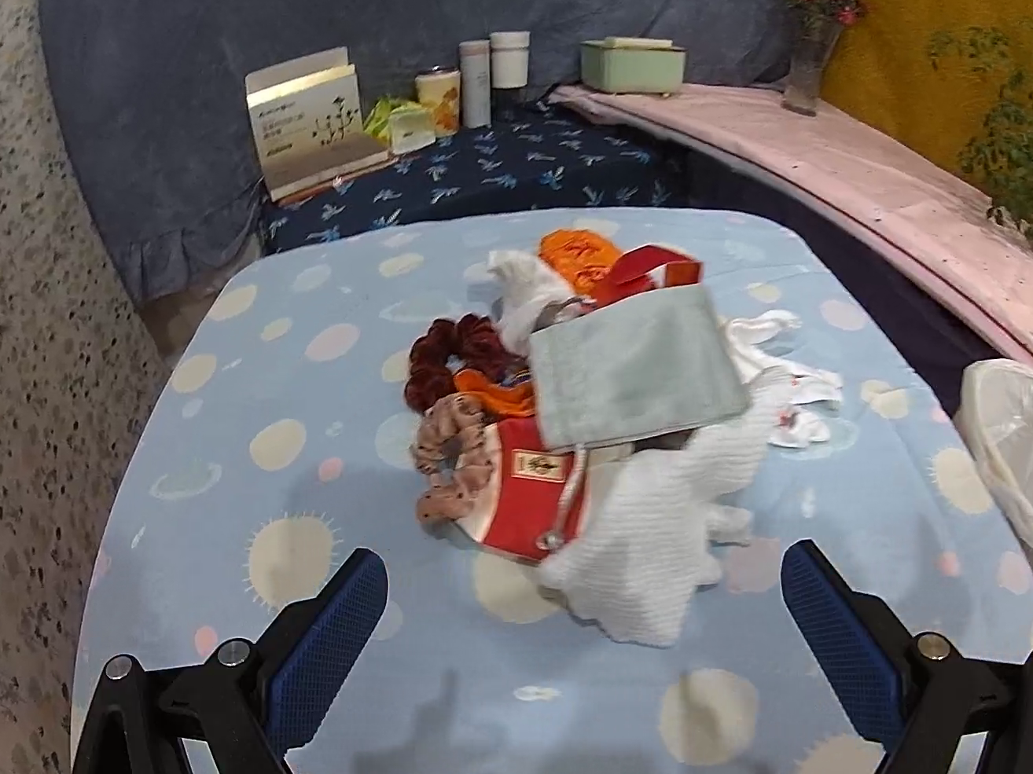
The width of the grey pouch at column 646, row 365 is 3.6 inches.
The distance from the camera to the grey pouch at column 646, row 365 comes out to 8.7 inches.
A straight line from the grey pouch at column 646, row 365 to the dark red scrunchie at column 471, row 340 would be 5.6 inches long.
